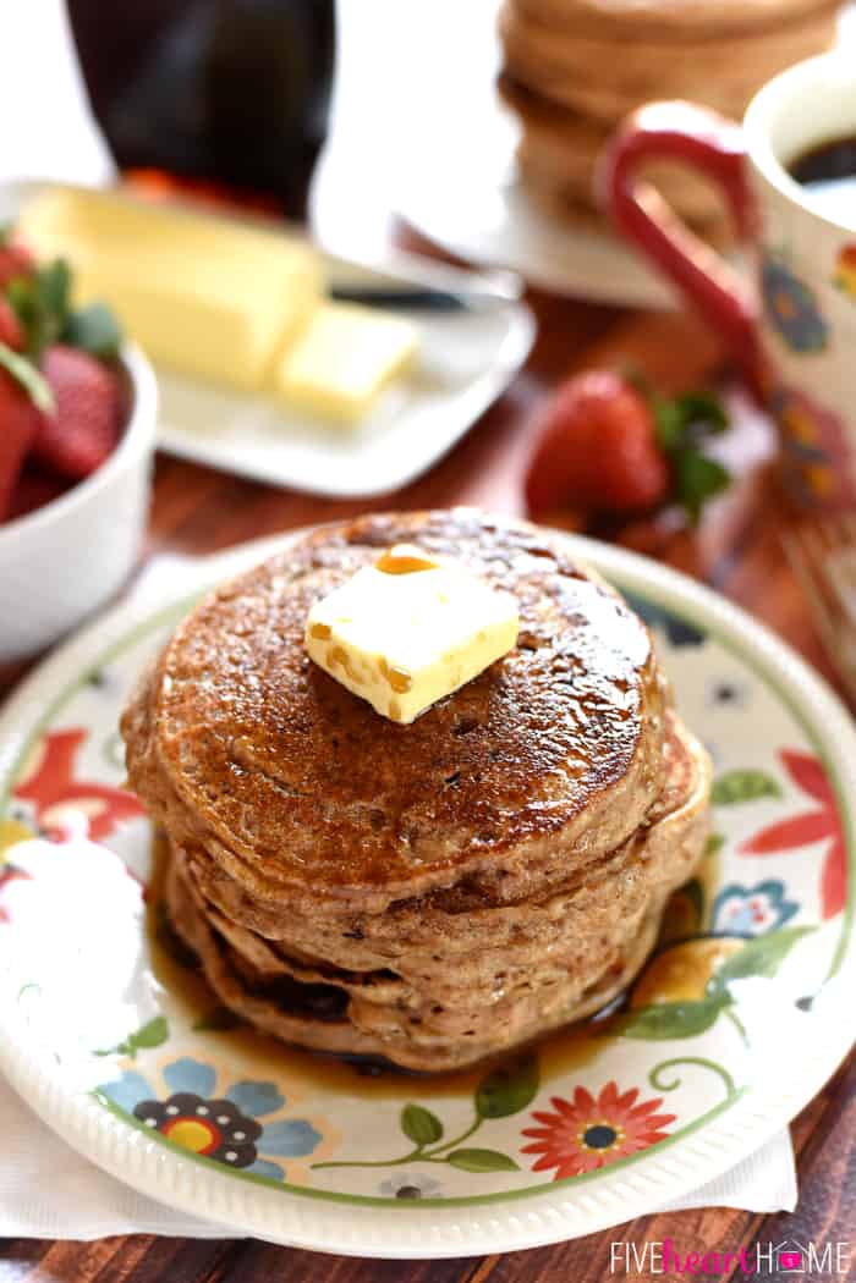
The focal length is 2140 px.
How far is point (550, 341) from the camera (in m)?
0.606
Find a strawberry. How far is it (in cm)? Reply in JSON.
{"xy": [597, 450], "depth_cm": 52.3}
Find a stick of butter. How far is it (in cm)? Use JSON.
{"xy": [184, 280], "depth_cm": 58.4}
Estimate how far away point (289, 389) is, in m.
0.568
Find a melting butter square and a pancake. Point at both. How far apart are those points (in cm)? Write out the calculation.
Melting butter square: at (411, 631), depth: about 39.9 cm
Pancake: at (384, 775), depth: about 39.2 cm
Gap in the image plane: about 2.7 cm
Depth gap = 39.9 - 39.2 = 0.7 cm
Distance = sqrt(gap in the image plane^2 + depth gap^2) = sqrt(2.7^2 + 0.7^2) = 2.8 cm
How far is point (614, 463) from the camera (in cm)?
52.2
